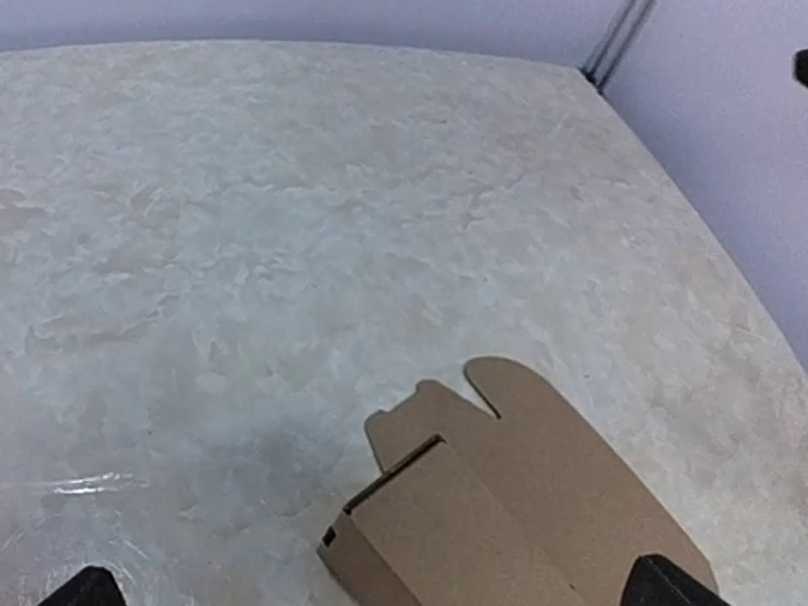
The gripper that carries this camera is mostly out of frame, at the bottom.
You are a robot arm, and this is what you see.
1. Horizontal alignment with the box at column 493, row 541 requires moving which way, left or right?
Easy: right.
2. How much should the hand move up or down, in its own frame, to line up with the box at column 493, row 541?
It's 0.097 m down in the gripper's frame.
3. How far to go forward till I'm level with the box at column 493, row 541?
I'd say 0.097 m.
